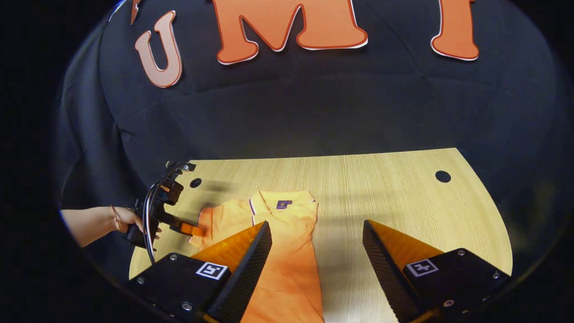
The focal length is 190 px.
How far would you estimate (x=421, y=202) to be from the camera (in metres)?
0.347

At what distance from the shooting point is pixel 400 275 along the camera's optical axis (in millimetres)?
62

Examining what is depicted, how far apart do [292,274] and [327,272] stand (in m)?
0.068

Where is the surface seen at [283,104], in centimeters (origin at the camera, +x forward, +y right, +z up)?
(45.7, -1.3, 16.9)

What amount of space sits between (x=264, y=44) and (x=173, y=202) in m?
0.442

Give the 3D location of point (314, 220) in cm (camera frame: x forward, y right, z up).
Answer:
(39.6, 5.9, -15.6)

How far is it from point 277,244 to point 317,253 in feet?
0.279

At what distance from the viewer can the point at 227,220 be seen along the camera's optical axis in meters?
0.443

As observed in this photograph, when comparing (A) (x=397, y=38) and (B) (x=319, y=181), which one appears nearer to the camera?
(A) (x=397, y=38)

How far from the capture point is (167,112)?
0.568 m

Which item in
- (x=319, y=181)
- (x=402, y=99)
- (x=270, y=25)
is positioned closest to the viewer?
(x=270, y=25)

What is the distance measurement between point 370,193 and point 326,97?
299mm

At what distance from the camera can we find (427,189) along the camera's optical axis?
0.366 m

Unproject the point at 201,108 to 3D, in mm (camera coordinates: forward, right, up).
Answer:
(524, -287, 186)

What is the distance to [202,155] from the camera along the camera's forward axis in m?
0.730

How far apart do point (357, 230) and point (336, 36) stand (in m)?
0.471

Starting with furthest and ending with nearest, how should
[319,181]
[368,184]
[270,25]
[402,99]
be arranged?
[319,181] → [368,184] → [402,99] → [270,25]

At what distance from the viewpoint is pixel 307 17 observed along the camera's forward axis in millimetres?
250

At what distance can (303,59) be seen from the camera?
1.112 feet

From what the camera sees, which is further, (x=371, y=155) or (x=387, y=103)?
(x=371, y=155)

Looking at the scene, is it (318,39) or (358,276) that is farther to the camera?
(318,39)

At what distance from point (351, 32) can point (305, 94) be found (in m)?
0.207

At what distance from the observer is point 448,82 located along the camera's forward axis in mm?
267
